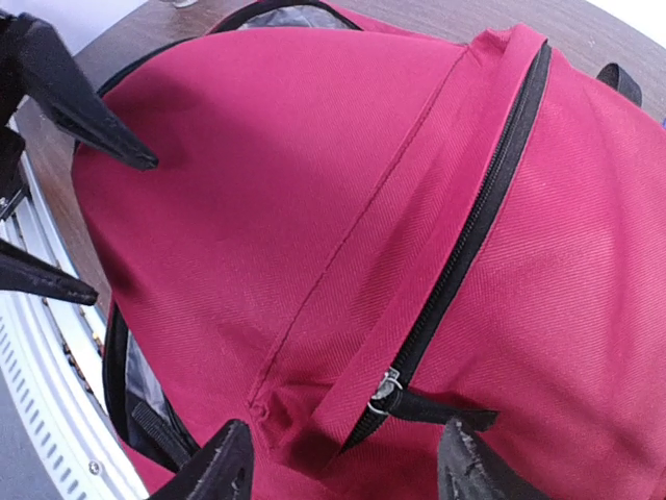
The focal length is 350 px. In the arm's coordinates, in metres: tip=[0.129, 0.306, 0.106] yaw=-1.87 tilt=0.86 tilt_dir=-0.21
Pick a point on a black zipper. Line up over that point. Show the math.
Black zipper: pixel (391, 400)
Going straight down, the gripper lands at: (348, 433)
Error right in the image ≈ 0.014 m
Error up in the image ≈ 0.011 m
Image right, in the arm's axes = (cos(yaw), sin(yaw)) = (cos(-1.87), sin(-1.87)) = (-0.295, -0.956)
Image up, in the arm's axes = (-sin(yaw), cos(yaw)) = (0.956, -0.295)
Move = error right × image right + error up × image up = 0.014 × (-0.295, -0.956) + 0.011 × (0.956, -0.295) = (0.006, -0.017) m
Goal = tip + move = (0.129, 0.306) + (0.006, -0.017) = (0.135, 0.289) m
Length of the move = √(0.006² + (-0.017)²) = 0.018 m
Lined up before moving (within 0.02 m)? 0.018 < 0.02, so yes
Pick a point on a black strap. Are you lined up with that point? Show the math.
Black strap: pixel (611, 75)
Going straight down, the gripper lands at: (348, 433)
Error right in the image ≈ 0.219 m
Error up in the image ≈ 0.219 m
Image right, in the arm's axes = (cos(yaw), sin(yaw)) = (cos(-1.87), sin(-1.87)) = (-0.295, -0.956)
Image up, in the arm's axes = (-sin(yaw), cos(yaw)) = (0.956, -0.295)
Move = error right × image right + error up × image up = 0.219 × (-0.295, -0.956) + 0.219 × (0.956, -0.295) = (0.145, -0.274) m
Goal = tip + move = (0.129, 0.306) + (0.145, -0.274) = (0.274, 0.032) m
Length of the move = √(0.145² + (-0.274)²) = 0.310 m
Lined up (within 0.02 m)? 0.310 ≥ 0.02, so no
